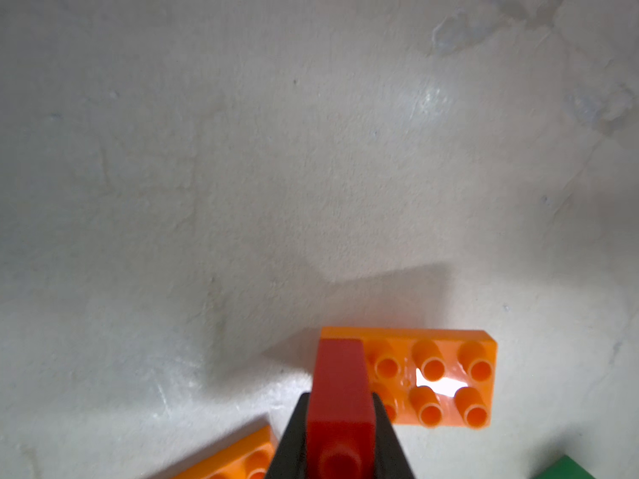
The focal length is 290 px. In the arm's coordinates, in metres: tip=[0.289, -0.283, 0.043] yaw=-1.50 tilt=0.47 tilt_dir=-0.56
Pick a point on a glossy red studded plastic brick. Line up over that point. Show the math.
Glossy red studded plastic brick: pixel (340, 374)
Spot straight below the gripper: (326, 371)
Offset right in the image ≈ -0.005 m (measured parallel to the ground, though from here the point appears right of the landing spot)
Offset up in the image ≈ 0.017 m
Image right, in the arm's axes = (cos(yaw), sin(yaw)) = (cos(-1.50), sin(-1.50)) = (0.071, -0.997)
Image up, in the arm's axes = (-sin(yaw), cos(yaw)) = (0.997, 0.071)
Move = offset right · image right + offset up · image up = -0.005 · (0.071, -0.997) + 0.017 · (0.997, 0.071) = (0.017, 0.006) m
Goal = tip + move = (0.289, -0.283) + (0.017, 0.006) = (0.306, -0.277) m
Length of the move = √(0.017² + 0.006²) = 0.018 m
Already lined up (within 0.02 m)? 0.018 < 0.02, so yes
